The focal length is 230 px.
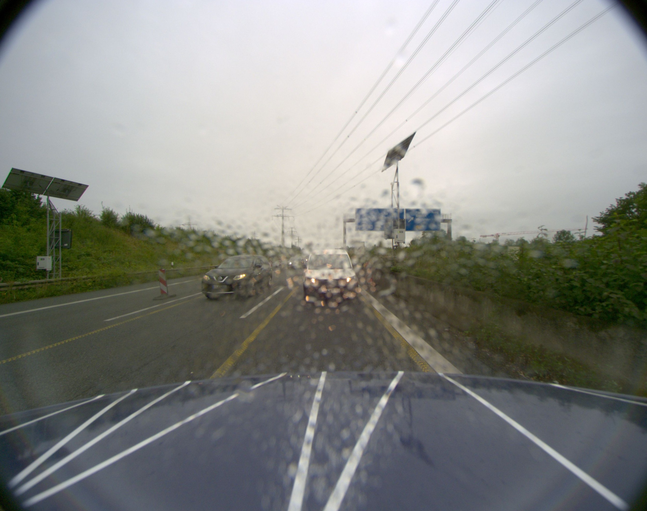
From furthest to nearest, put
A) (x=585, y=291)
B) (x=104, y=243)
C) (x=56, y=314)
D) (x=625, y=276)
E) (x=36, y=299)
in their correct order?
(x=104, y=243) > (x=36, y=299) > (x=56, y=314) > (x=585, y=291) > (x=625, y=276)

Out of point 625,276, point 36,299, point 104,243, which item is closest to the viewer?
point 625,276

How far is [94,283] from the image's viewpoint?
1291cm

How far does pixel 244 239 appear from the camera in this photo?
66.8m

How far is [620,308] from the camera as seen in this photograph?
2.21m

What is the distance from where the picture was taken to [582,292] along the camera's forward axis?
224 cm

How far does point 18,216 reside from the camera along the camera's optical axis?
54.2 feet

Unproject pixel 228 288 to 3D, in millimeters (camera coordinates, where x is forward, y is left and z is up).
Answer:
(8030, 3421, -1066)

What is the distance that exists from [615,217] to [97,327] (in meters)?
46.6

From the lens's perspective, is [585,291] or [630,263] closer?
[630,263]

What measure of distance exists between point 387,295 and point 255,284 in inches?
209

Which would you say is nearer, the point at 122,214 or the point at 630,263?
the point at 630,263

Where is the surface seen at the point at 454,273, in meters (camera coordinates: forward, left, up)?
(5.57, -3.18, -0.38)

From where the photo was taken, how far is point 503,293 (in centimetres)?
363

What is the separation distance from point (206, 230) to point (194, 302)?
44.7 metres

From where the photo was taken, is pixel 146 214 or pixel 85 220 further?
pixel 146 214

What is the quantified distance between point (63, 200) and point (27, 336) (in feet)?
41.9

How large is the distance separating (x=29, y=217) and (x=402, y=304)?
26595mm

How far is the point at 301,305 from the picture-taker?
25.0 feet

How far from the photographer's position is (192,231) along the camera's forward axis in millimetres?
43536

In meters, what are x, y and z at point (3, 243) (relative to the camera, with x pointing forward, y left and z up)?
(12.06, 17.06, 0.79)

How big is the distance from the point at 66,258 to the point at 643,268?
2442 cm

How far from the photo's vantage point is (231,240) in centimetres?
5276
